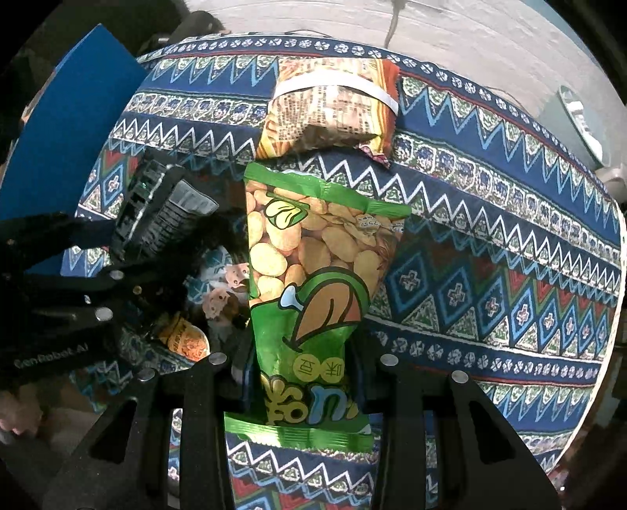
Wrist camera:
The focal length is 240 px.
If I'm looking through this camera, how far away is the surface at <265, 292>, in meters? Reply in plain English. The surface at <265, 292> appears at a camera distance of 0.088 meters.
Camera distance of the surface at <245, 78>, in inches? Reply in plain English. The distance between the lens and the surface at <245, 78> is 6.4 inches.
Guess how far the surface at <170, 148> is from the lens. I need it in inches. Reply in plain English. Along the camera's viewing axis, the surface at <170, 148> is 6.5 inches out.
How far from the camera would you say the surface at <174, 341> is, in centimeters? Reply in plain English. Relative to the camera, the surface at <174, 341> sits at a depth of 12.0 centimeters.
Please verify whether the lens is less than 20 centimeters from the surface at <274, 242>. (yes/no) yes
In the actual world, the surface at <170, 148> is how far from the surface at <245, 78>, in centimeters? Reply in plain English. distance from the surface at <170, 148> to the surface at <245, 78> is roughly 8.7 centimeters
